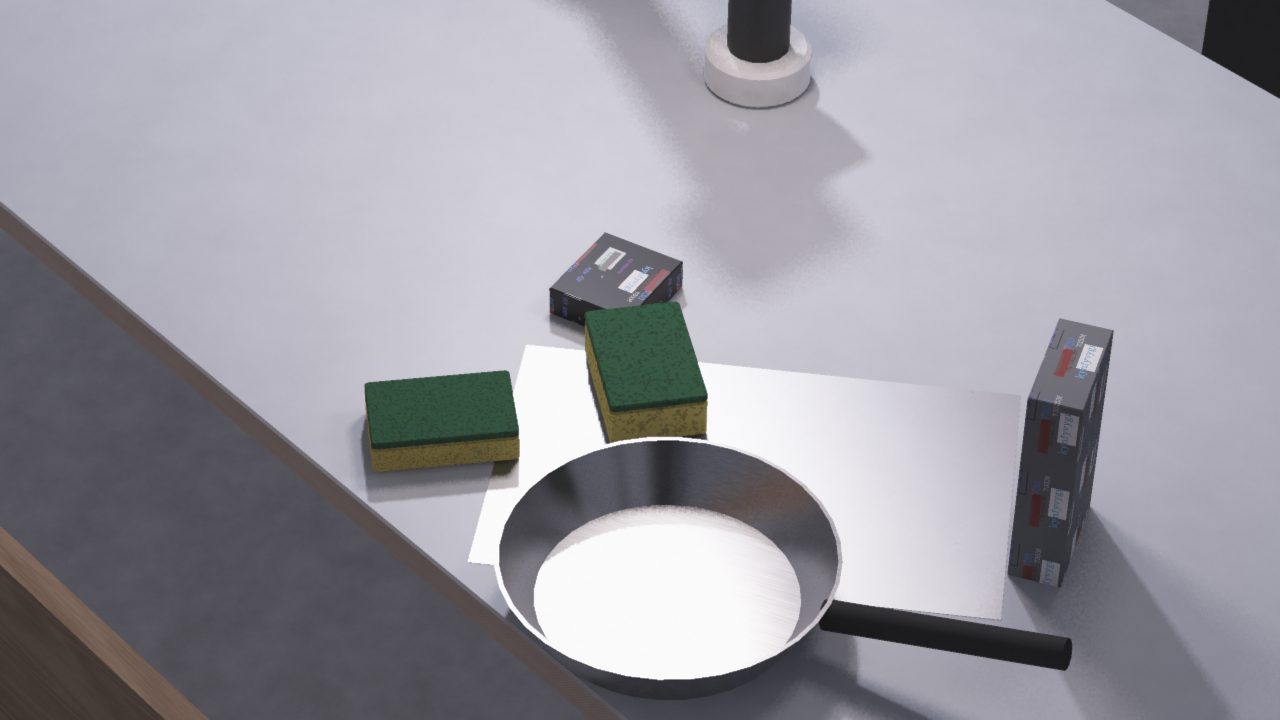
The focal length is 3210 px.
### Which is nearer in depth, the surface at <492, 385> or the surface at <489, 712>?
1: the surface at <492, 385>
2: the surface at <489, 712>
1

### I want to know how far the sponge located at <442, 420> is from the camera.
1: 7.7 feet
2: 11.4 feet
1

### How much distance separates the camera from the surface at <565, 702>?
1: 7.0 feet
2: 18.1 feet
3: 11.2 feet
3

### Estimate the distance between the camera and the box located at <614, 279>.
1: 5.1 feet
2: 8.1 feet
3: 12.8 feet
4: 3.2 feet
2

